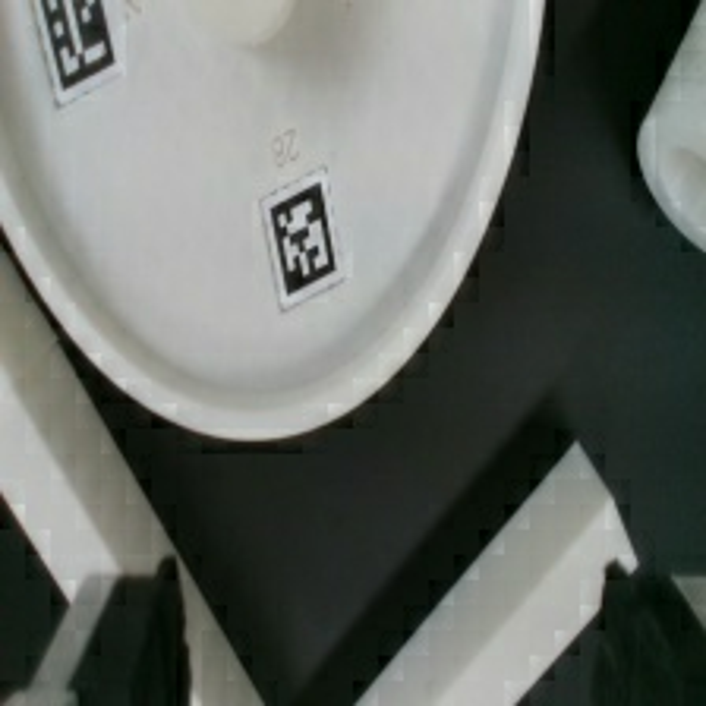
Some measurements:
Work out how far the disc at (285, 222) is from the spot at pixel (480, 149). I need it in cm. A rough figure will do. 7 cm
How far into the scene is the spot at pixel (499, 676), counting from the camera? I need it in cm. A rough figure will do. 19 cm
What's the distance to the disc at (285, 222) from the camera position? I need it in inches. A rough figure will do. 7 in
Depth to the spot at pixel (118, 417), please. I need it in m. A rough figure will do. 0.20 m
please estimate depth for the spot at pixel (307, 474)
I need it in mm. 207 mm
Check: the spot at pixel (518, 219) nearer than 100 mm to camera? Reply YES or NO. NO
